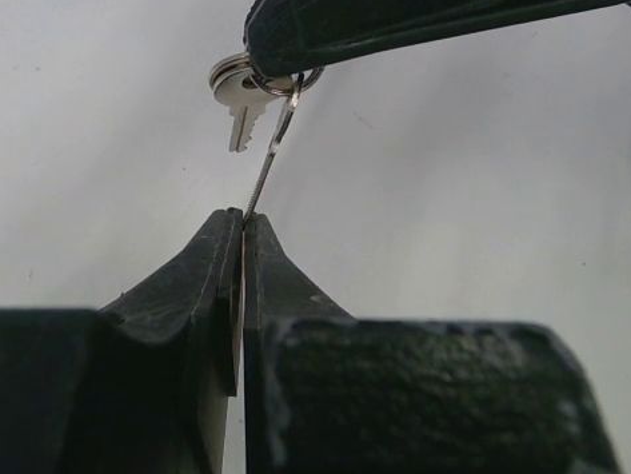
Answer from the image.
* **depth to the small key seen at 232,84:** 4.6 inches
